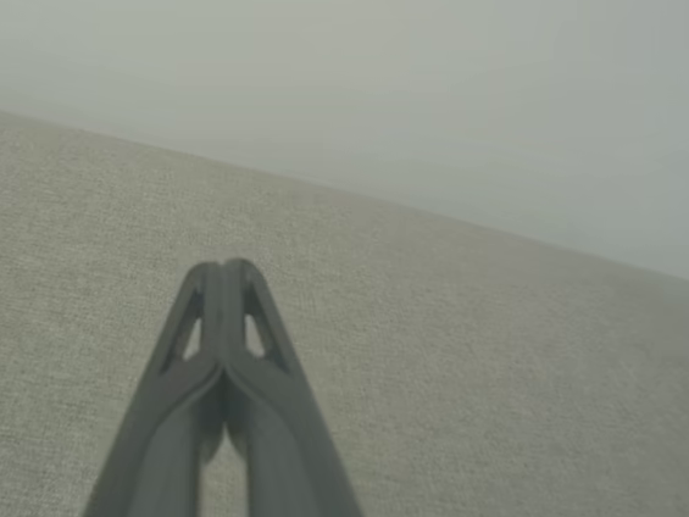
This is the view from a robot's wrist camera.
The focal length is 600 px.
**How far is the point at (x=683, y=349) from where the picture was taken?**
43.7 cm

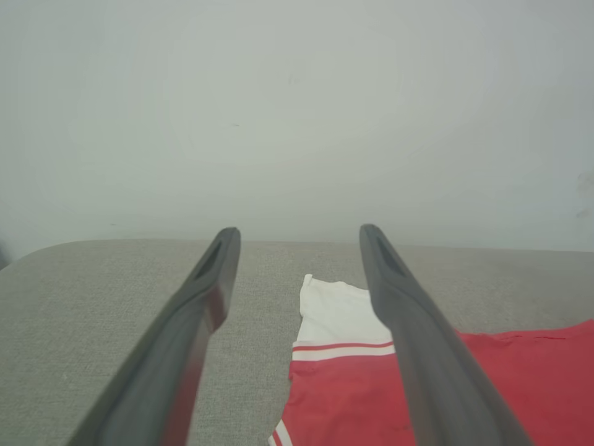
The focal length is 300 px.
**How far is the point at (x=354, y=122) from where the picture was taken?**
59.6 cm

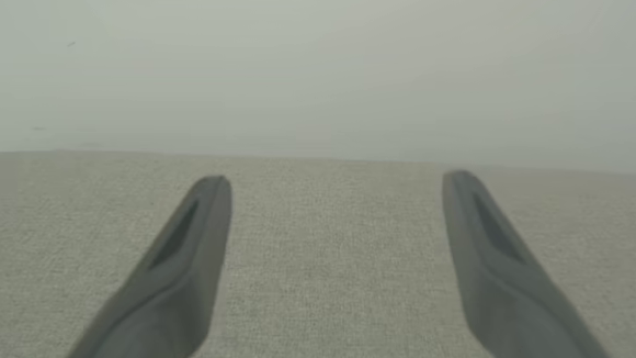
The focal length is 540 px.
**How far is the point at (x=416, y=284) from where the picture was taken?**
32.0 cm

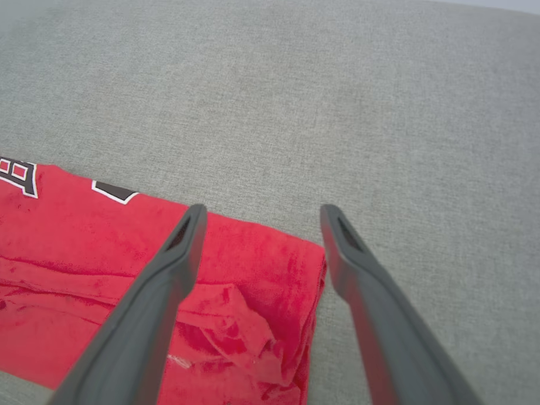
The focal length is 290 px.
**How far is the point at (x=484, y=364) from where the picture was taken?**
17.4 cm

